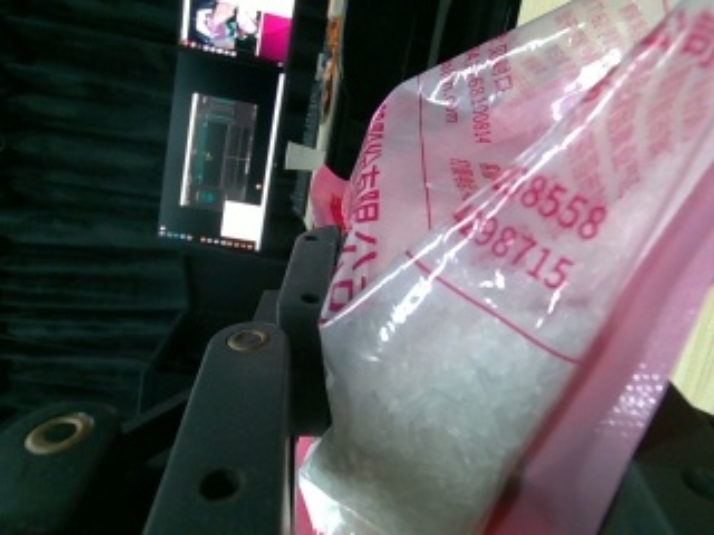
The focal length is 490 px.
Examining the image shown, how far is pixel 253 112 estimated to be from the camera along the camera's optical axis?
178.5cm

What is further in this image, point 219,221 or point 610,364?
point 219,221

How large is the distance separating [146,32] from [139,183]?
62.0 cm

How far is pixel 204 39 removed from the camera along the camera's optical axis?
1.815 meters

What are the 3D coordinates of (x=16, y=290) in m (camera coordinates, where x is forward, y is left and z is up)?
(2.186, 1.527, -0.106)

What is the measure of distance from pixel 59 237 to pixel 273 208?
1.037m

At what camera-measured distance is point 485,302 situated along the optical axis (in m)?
0.064

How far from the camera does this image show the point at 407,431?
0.226 feet

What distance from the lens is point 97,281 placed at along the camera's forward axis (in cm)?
218.0

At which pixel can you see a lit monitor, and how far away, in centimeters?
(228, 157), 180.3 centimeters

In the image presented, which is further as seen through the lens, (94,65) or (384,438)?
(94,65)

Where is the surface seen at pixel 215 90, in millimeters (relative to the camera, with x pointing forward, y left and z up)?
(1781, 519, 650)

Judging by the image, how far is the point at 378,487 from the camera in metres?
0.074

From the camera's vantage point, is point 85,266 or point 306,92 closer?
point 306,92

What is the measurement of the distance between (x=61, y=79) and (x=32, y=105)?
0.171 m

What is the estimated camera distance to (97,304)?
7.209 ft

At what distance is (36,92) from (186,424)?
2.492m

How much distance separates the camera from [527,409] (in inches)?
2.41

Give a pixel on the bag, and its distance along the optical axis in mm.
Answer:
[518,335], 61 mm
